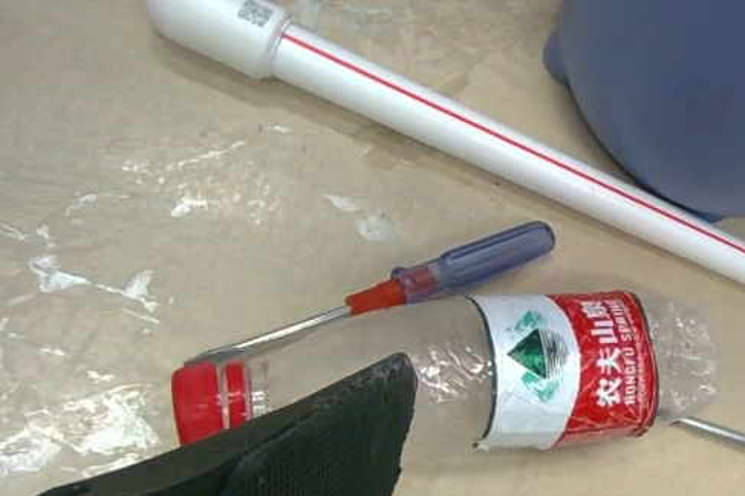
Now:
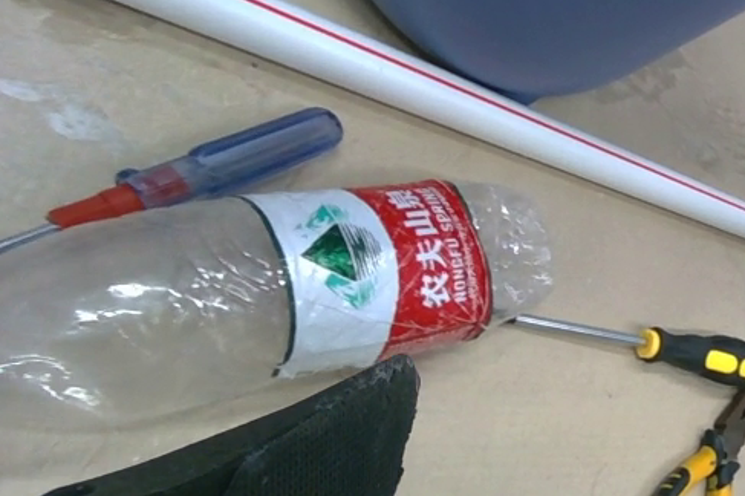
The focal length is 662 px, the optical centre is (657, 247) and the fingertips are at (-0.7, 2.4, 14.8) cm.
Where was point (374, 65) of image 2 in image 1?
[587, 188]
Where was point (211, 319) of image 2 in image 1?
[437, 398]
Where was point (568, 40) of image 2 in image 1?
out of view
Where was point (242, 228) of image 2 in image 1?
[468, 327]
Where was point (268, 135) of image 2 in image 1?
[498, 244]
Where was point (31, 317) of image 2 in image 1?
[326, 379]
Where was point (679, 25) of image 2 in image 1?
out of view
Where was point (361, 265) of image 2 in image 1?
[552, 366]
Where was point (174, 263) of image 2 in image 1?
[419, 351]
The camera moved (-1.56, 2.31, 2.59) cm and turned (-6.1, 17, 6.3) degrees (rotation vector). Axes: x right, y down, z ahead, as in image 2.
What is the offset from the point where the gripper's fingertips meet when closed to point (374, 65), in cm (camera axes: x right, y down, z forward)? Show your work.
Match in image 1: (587, 188)
Lens distortion: small
Corrected for the turn = (587, 188) rotated by (6.1, -17, -6.3) degrees = (362, 128)
Disparity in y = 128 - 65 = 63 px
Pixels from centre = 128 - 247 = -119 px
Depth = (focal length * move down - pixels from centre * move ahead) / disparity = (662 * 2.31 - (-119) * 2.59) / 63 = (1529.22 - (-308.21)) / 63 = 1837.43 / 63 = 29.2 cm
Right of the camera = (x - centre x) * depth / focal length = (374 - 657) * 29.2 / 662 = -12.5 cm
Down from the camera = (y - centre y) * depth / focal length = (65 - 247) * 29.2 / 662 = -8.0 cm
Offset = (right, down, depth) - fingertips = (-12.5, -8.0, 29.2) - (-0.7, 2.4, 14.8) = (-11.8, -10.4, 14.4) cm
Is that point where the fingertips would close? no
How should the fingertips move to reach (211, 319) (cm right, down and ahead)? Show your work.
Match in image 1: (437, 398)
Lens distortion: small
Corrected for the turn = (437, 398) rotated by (6.1, -17, -6.3) degrees = (214, 381)
Disparity in y = 381 - 319 = 62 px
Pixels from centre = 381 - 247 = 134 px
Depth = (focal length * move down - pixels from centre * move ahead) / disparity = (662 * 2.31 - 134 * 2.59) / 62 = (1529.22 - 347.06) / 62 = 1182.16 / 62 = 19.1 cm
Right of the camera = (x - centre x) * depth / focal length = (211 - 657) * 19.1 / 662 = -12.9 cm
Down from the camera = (y - centre y) * depth / focal length = (319 - 247) * 19.1 / 662 = 2.1 cm
Offset = (right, down, depth) - fingertips = (-12.9, 2.1, 19.1) - (-0.7, 2.4, 14.8) = (-12.2, -0.3, 4.3) cm
Is that point where the fingertips would close? no
